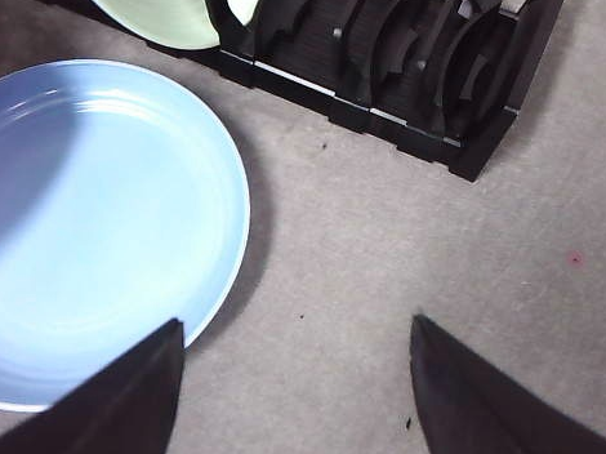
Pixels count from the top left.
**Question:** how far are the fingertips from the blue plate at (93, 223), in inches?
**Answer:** The blue plate at (93, 223) sits 9.6 in from the gripper's fingertips.

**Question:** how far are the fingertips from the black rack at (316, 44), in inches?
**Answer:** The black rack at (316, 44) sits 11.4 in from the gripper's fingertips.

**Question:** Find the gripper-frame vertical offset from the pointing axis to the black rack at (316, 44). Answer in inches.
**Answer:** The TCP, moving up or down in the gripper's own frame to center on the black rack at (316, 44), needs to go 1.1 in up.

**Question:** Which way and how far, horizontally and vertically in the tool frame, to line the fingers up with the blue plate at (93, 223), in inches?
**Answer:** The alignment correction needed for the blue plate at (93, 223) in the gripper's frame is 4.6 in to the left and 2.5 in down.

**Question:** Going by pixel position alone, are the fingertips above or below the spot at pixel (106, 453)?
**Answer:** In the shot, the fingertips are above the spot at pixel (106, 453).

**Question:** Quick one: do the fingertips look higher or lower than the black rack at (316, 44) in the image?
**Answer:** In the image, the fingertips appear lower than the black rack at (316, 44).

